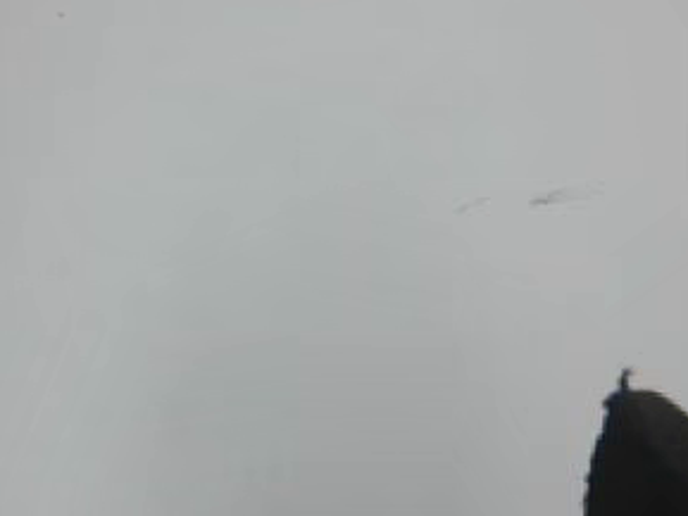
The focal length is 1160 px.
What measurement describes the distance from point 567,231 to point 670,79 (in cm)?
8.3

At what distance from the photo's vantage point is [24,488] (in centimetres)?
33.3

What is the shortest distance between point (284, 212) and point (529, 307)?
0.284ft

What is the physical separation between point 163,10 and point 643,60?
0.593 ft

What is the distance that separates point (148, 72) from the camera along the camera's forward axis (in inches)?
16.56

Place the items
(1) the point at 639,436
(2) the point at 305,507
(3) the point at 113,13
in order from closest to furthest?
1. (1) the point at 639,436
2. (2) the point at 305,507
3. (3) the point at 113,13

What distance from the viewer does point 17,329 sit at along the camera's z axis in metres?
0.361

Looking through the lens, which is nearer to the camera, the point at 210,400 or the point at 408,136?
the point at 210,400

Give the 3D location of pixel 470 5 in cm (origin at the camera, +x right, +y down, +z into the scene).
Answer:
(4.8, -9.7, 44.9)

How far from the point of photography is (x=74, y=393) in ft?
1.149

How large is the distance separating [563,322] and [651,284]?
3.4 centimetres

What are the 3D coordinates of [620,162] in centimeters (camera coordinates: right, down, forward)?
(9.6, -3.3, 41.2)

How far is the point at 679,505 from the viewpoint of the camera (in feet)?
0.325

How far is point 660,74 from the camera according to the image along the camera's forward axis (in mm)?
437

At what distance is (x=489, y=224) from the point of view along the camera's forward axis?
1.295 feet

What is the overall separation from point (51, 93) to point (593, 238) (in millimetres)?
196

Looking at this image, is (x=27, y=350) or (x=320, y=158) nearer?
(x=27, y=350)

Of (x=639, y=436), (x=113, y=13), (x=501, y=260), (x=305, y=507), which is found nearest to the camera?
(x=639, y=436)

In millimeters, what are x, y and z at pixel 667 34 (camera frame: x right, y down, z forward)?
(123, -85, 448)

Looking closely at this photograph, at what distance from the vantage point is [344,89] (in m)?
0.423

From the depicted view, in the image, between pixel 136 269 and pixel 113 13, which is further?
pixel 113 13

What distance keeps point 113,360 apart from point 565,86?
7.60 inches

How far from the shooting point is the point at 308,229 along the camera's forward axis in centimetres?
38.8
